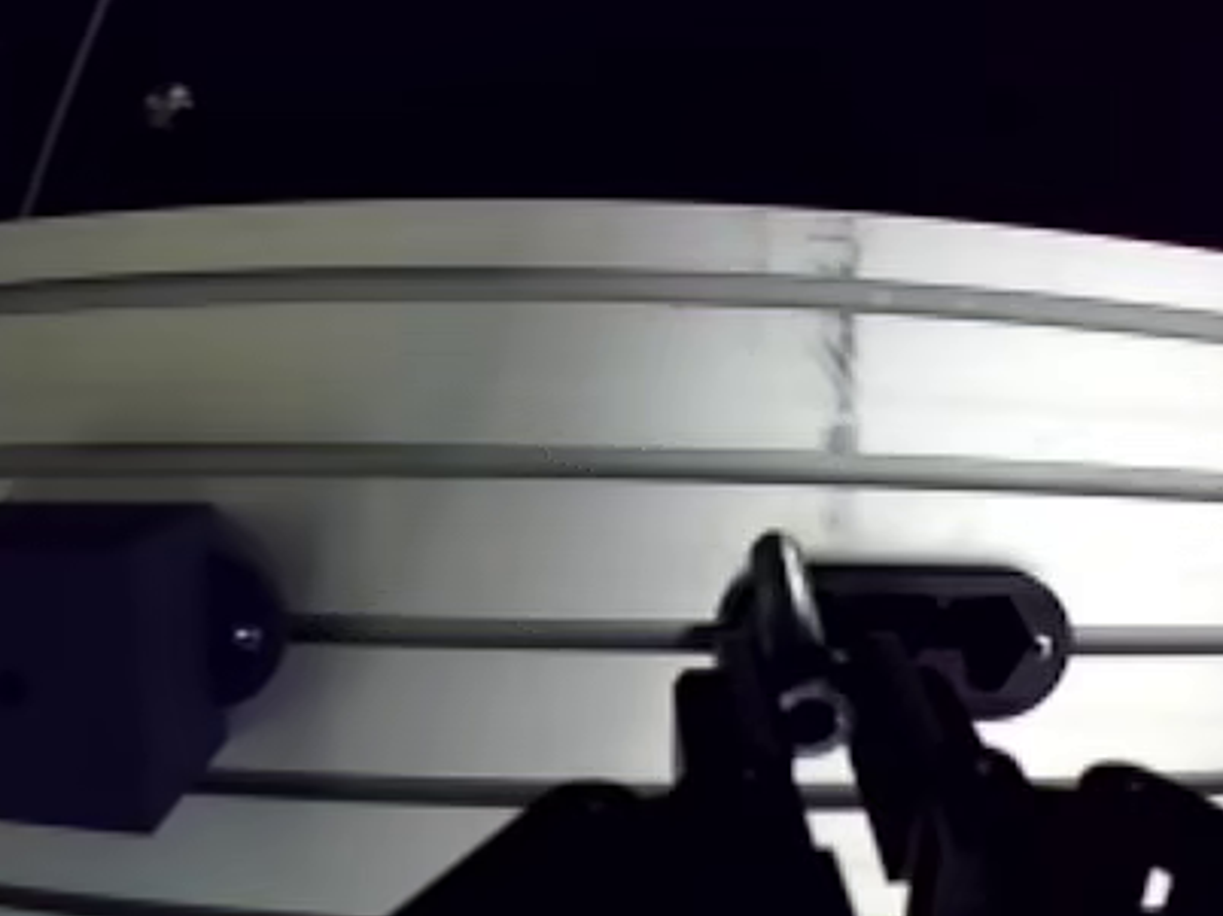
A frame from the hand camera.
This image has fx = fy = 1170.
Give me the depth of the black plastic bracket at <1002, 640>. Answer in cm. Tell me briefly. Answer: Somewhere near 32cm.
